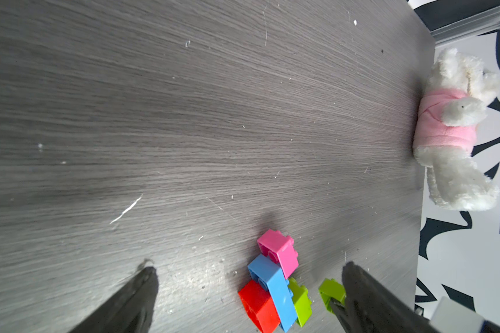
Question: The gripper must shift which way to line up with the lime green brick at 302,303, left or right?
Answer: Right

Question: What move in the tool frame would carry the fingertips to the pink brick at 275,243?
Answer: 28 millimetres right; 57 millimetres down; 75 millimetres forward

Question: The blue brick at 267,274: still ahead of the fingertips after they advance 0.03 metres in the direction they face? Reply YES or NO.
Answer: YES

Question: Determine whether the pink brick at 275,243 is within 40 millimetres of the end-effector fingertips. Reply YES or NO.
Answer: NO

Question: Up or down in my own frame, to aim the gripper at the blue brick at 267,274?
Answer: Down

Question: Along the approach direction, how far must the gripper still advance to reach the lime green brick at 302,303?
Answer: Approx. 56 millimetres

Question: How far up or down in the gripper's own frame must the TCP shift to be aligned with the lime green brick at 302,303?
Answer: 114 millimetres down

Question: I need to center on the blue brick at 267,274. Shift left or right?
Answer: Right

